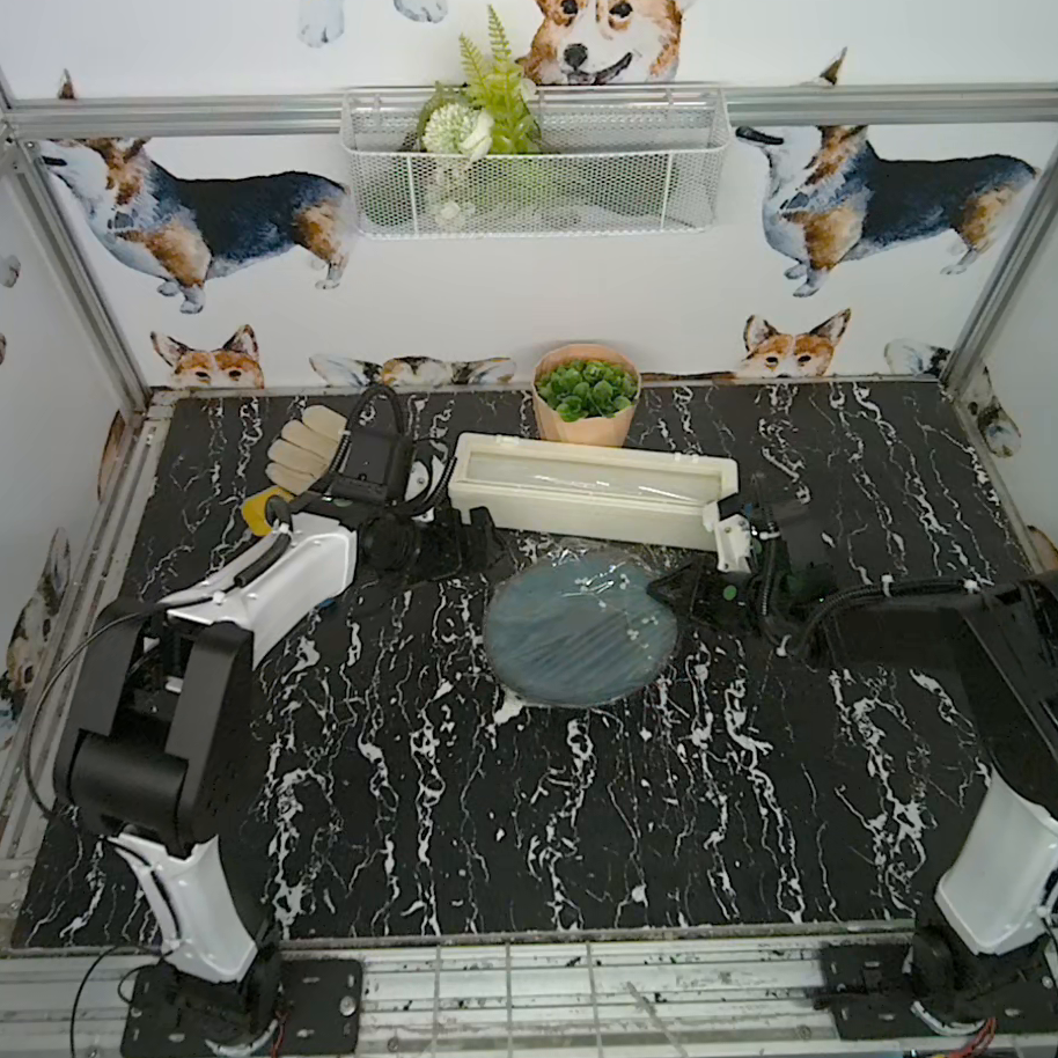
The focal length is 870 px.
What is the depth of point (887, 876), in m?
0.82
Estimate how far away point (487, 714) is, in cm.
93.1
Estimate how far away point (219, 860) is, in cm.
57.3
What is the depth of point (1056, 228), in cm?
104.5
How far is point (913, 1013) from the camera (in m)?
0.74
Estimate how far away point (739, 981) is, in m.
0.77
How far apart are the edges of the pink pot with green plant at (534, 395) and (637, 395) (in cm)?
12.5
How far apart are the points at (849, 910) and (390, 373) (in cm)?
86.7
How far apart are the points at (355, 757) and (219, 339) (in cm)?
61.7
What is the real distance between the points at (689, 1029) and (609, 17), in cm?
96.4
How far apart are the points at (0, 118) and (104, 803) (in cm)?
76.9
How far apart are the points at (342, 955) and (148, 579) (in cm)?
49.3
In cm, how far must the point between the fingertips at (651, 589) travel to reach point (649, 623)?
4.4
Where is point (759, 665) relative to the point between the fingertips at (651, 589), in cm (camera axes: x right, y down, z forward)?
11.7, 8.0, -2.5
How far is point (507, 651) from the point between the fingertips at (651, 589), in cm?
17.9
